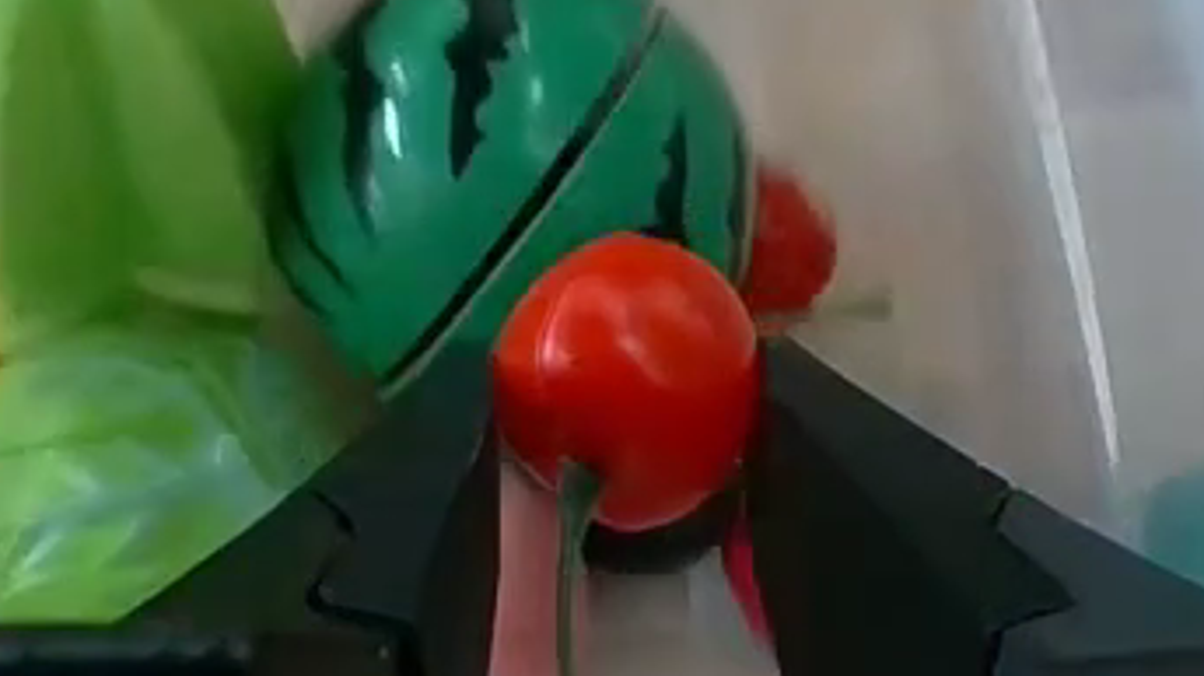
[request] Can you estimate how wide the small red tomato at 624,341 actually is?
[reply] 2.2cm
